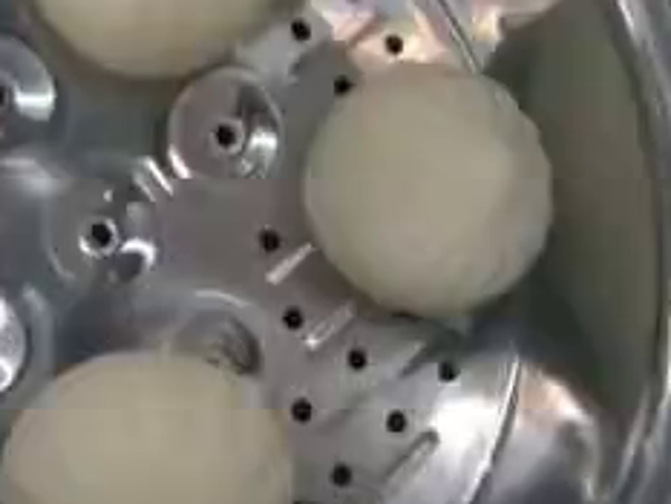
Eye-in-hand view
**Question:** So how far away from us is the surface at x=375, y=145 in this picture (inches)? Roughly is fine.
**Answer:** The z-distance from the camera to the surface at x=375, y=145 is 11 inches.

**Question:** What's the distance from my viewpoint to the surface at x=289, y=15 (inches)? Roughly is fine.
**Answer:** The distance between the lens and the surface at x=289, y=15 is 12 inches.

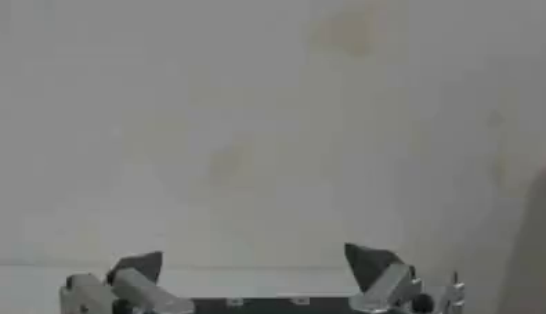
**Question:** So how far away from us is the surface at x=463, y=69 in this picture (inches)? Roughly is fine.
**Answer:** The z-distance from the camera to the surface at x=463, y=69 is 23 inches.

**Question:** What's the distance from my viewpoint to the surface at x=300, y=118 (inches)? Roughly is fine.
**Answer:** The distance between the lens and the surface at x=300, y=118 is 23 inches.

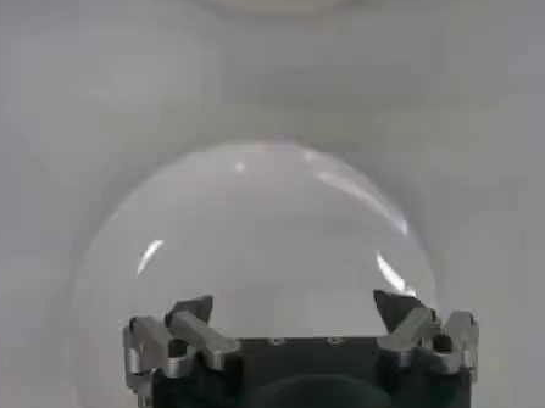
**Question:** So how far away from us is the surface at x=398, y=202 in this picture (inches)? Roughly is fine.
**Answer:** The z-distance from the camera to the surface at x=398, y=202 is 15 inches.

**Question:** What's the distance from my viewpoint to the surface at x=544, y=330 (inches)? Roughly is fine.
**Answer:** The distance between the lens and the surface at x=544, y=330 is 15 inches.

